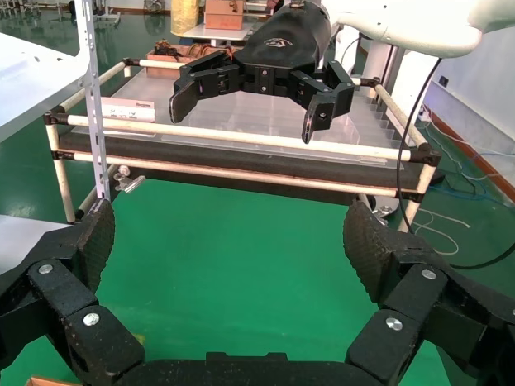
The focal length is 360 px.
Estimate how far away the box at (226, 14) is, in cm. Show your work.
Physical size ≈ 29.3 cm
Endpoints: (204, 14), (242, 14)
Size in pixels = 242 - 204 = 38 px
Depth = focal length × physical size / size in pixels = 360 × 29.3 / 38 = 277.6 cm
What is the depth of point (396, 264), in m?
0.117
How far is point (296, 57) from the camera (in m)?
0.310
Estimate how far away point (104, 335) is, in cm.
8.1
